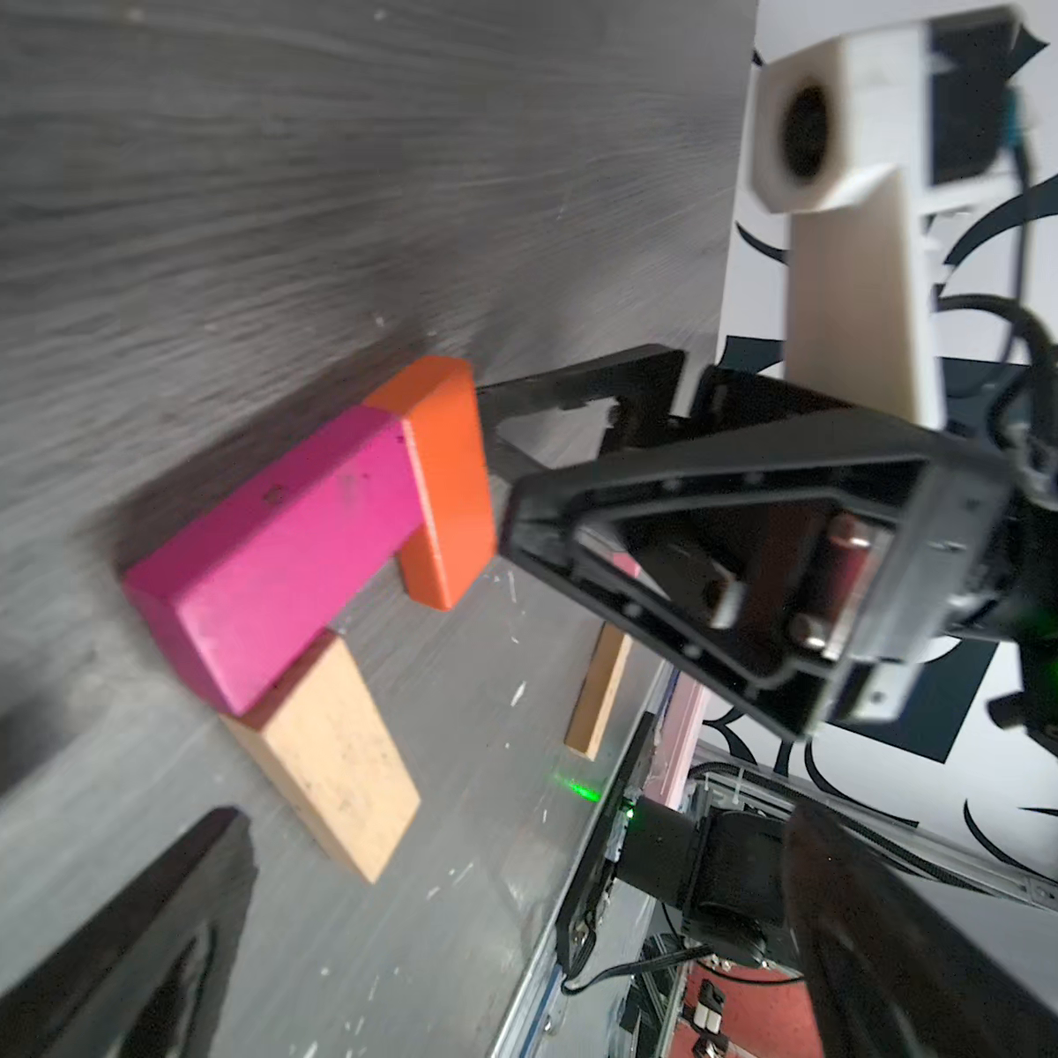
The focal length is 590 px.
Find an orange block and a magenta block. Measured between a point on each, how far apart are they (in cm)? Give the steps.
Orange block: pixel (447, 477), depth ≈ 14.9 cm
Magenta block: pixel (280, 549), depth ≈ 10.6 cm
Gap in the image plane ≈ 3.0 cm
Depth gap = 14.9 - 10.6 = 4.3 cm
Total distance = √(gap in the image plane² + depth gap²) = √(3.0² + 4.3²) = 5.2 cm
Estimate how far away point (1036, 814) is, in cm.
64.0
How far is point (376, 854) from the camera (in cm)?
15.7
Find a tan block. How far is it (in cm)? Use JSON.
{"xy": [337, 760], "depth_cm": 13.5}
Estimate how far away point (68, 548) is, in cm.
8.8
